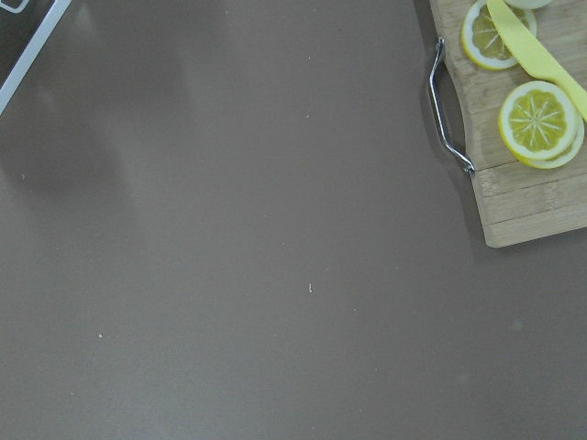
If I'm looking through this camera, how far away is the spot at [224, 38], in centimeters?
Approximately 35.7 centimeters.

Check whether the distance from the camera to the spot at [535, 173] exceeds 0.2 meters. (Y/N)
Y.

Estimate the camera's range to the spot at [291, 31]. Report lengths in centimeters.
Approximately 35.5 centimeters.

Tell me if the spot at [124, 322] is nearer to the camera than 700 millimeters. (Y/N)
Y.

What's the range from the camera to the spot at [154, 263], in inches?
Approximately 14.5 inches.

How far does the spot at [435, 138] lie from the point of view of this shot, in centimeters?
Approximately 35.6 centimeters.

